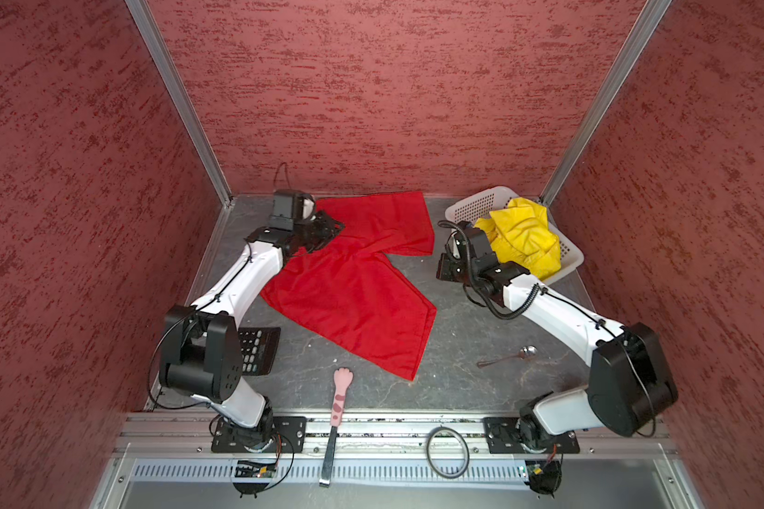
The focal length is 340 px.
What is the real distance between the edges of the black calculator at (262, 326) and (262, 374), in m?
0.12
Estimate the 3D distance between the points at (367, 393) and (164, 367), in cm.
49.4
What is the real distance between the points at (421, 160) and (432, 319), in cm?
53.0
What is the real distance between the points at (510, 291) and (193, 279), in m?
0.94
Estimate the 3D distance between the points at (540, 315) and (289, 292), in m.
0.64
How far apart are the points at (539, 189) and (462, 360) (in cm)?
73.7
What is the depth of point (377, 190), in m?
1.26
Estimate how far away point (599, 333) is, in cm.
47.2
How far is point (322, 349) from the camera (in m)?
0.89
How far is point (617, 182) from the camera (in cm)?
92.7
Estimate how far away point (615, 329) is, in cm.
46.6
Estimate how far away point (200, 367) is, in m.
0.45
